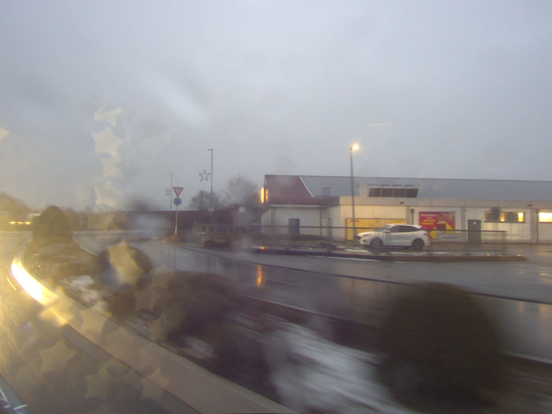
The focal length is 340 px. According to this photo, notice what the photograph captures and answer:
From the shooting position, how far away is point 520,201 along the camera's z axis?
108 ft

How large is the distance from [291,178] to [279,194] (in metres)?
9.85

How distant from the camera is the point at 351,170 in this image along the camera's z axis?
2181cm

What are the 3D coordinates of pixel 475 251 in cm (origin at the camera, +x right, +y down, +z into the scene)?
(820, 178, 1442)

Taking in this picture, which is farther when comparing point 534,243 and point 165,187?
point 534,243

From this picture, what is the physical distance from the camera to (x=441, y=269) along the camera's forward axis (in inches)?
569

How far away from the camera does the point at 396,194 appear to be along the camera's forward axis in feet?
110

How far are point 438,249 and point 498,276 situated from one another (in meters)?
4.78

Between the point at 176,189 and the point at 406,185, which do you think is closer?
the point at 176,189

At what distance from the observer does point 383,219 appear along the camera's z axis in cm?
3188

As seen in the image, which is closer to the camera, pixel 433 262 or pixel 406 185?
pixel 433 262

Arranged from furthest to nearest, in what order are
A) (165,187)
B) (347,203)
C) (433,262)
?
(347,203)
(165,187)
(433,262)

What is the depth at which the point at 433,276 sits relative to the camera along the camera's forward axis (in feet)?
47.7

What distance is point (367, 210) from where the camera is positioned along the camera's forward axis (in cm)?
3183

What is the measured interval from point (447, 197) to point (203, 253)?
83.2ft

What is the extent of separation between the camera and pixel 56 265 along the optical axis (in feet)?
30.2

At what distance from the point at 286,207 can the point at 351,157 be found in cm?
1548

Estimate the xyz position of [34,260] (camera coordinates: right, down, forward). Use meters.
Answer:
(-7.66, 1.65, 10.67)

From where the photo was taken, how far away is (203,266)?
34237 millimetres

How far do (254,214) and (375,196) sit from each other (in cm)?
3509

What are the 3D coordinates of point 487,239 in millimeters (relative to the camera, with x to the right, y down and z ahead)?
(9190, 1396, 15264)

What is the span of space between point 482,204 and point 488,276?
2677 centimetres

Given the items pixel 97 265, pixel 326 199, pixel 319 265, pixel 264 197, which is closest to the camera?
pixel 97 265
